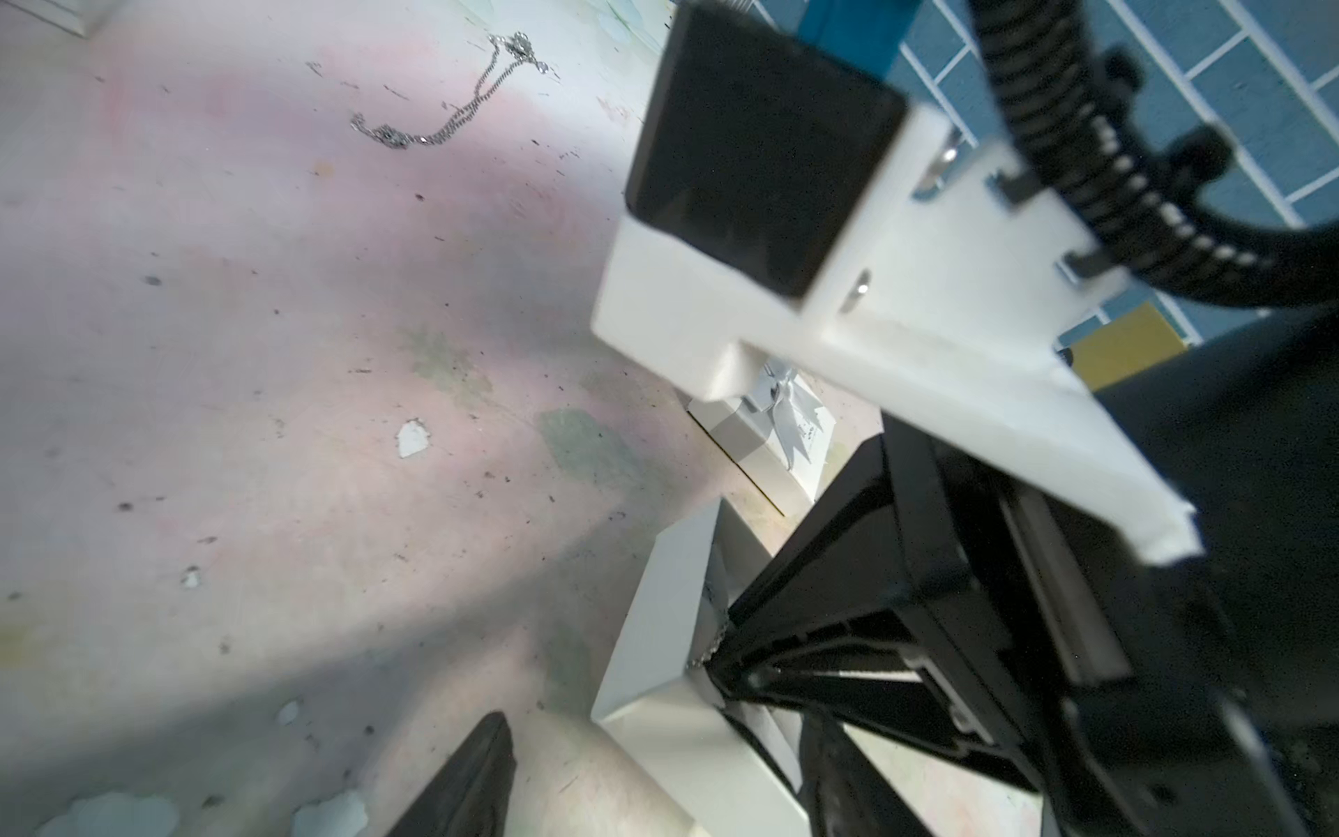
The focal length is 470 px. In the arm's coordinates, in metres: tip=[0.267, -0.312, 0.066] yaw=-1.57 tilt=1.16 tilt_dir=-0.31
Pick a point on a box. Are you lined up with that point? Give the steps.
Box: pixel (662, 710)
Where the gripper would land, going straight down: (546, 736)
Offset right in the image ≈ 0.015 m
Offset up in the image ≈ 0.004 m
Image right, in the arm's axes = (cos(yaw), sin(yaw)) = (cos(-1.57), sin(-1.57)) = (0.001, -1.000)
Image up, in the arm's axes = (-sin(yaw), cos(yaw)) = (1.000, 0.001)
Move = offset right × image right + offset up × image up = 0.015 × (0.001, -1.000) + 0.004 × (1.000, 0.001) = (0.004, -0.015) m
Goal = tip + move = (0.267, -0.312) + (0.004, -0.015) = (0.271, -0.327) m
Length of the move = √(0.004² + (-0.015)²) = 0.016 m
Lined up (within 0.02 m)? 0.016 < 0.02, so yes
